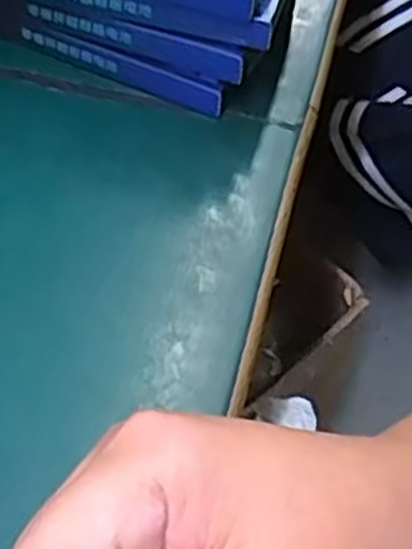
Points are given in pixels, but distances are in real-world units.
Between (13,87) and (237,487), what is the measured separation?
0.957 feet

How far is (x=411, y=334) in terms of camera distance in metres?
1.209

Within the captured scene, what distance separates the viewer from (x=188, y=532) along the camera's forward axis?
17.7 cm

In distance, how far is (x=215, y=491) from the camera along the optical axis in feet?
0.586

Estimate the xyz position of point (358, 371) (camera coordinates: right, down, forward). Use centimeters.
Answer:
(21.4, 13.7, 121.1)

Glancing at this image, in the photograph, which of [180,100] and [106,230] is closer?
[106,230]

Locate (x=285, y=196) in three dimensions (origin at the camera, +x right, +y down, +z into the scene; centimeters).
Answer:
(3.5, -3.5, 38.9)

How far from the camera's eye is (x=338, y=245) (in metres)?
1.149

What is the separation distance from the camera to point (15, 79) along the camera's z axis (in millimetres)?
420

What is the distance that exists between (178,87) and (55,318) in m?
0.137

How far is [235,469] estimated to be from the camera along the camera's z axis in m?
0.182

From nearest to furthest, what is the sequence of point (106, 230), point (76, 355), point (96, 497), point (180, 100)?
point (96, 497) → point (76, 355) → point (106, 230) → point (180, 100)

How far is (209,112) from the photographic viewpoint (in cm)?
41.1

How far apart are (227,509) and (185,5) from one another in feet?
0.864

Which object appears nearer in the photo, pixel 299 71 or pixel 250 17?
pixel 250 17

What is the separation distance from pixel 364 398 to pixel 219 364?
3.027 ft

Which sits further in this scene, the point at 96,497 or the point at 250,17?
the point at 250,17

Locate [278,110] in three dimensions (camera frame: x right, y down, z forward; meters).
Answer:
(0.035, -0.079, 0.419)

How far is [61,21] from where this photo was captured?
41.0 cm

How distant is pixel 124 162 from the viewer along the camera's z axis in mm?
395

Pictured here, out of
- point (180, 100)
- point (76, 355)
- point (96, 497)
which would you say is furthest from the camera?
point (180, 100)
